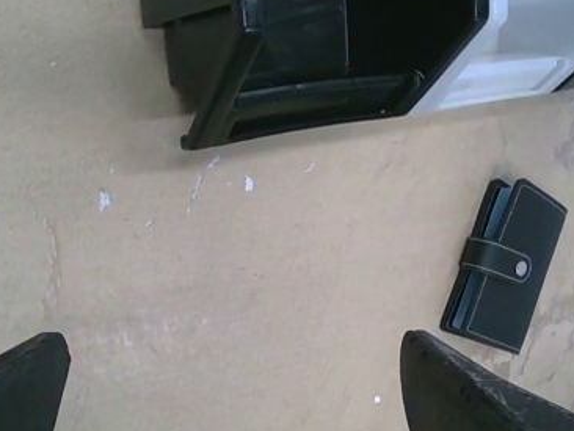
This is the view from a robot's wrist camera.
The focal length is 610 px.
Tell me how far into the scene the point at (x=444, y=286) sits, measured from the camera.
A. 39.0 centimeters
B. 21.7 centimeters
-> A. 39.0 centimeters
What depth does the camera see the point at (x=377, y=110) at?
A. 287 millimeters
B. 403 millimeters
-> A. 287 millimeters
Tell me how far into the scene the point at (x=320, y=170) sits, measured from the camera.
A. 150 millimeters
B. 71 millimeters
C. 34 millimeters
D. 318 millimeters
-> D. 318 millimeters
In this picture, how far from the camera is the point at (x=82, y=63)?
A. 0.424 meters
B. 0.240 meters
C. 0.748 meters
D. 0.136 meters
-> B. 0.240 meters
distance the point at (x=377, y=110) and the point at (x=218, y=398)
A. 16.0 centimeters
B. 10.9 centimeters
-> A. 16.0 centimeters
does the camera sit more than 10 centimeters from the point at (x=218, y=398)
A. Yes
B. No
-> A. Yes
